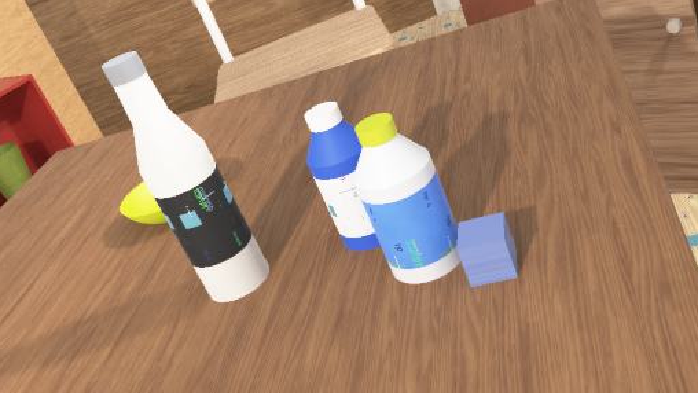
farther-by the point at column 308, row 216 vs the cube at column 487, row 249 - 22.2 cm
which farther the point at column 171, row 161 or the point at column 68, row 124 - The point at column 68, row 124
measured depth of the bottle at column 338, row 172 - 67.0 cm
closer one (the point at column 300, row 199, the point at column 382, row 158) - The point at column 382, row 158
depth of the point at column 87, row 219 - 102.8 cm
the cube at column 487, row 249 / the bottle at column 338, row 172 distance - 15.3 cm
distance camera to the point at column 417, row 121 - 90.5 cm
